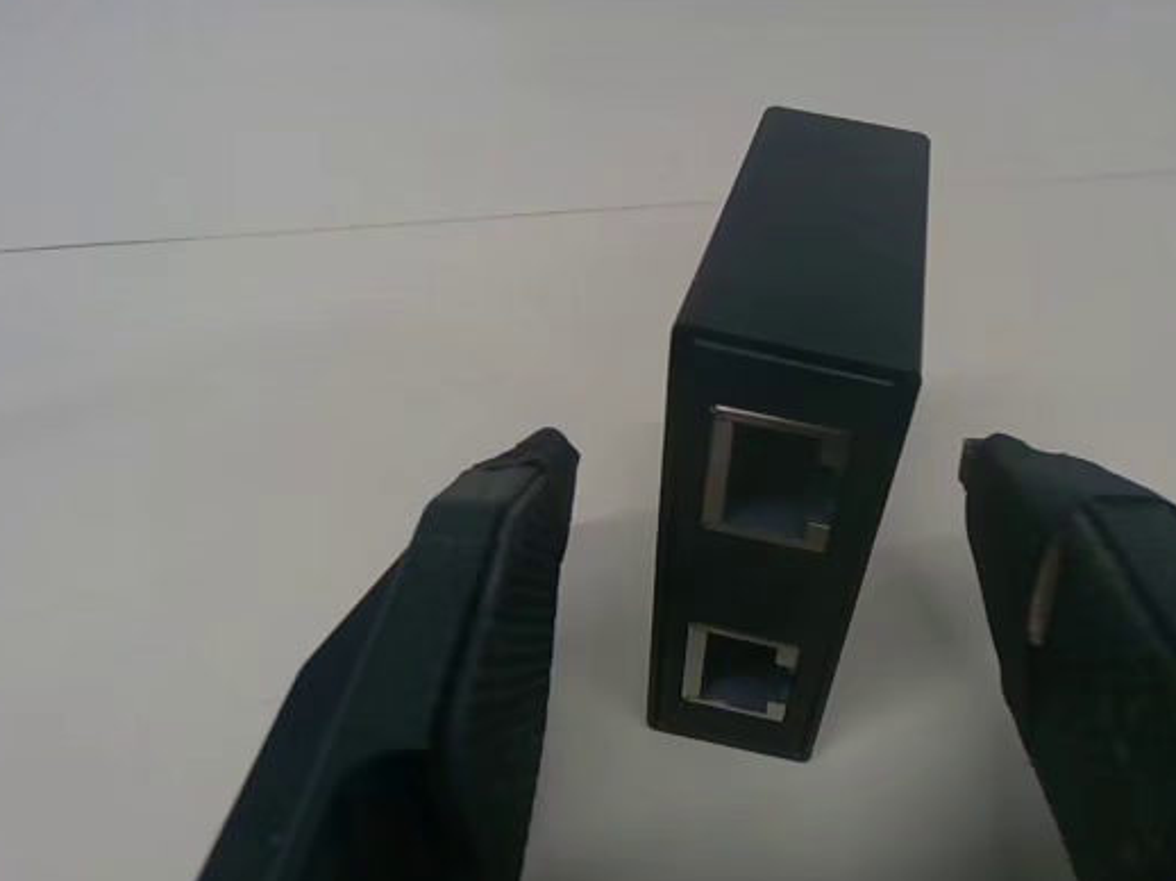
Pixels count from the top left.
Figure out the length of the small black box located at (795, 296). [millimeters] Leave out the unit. 82
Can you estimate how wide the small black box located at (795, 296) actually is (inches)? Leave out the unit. 0.8
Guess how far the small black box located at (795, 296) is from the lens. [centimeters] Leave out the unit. 8.3
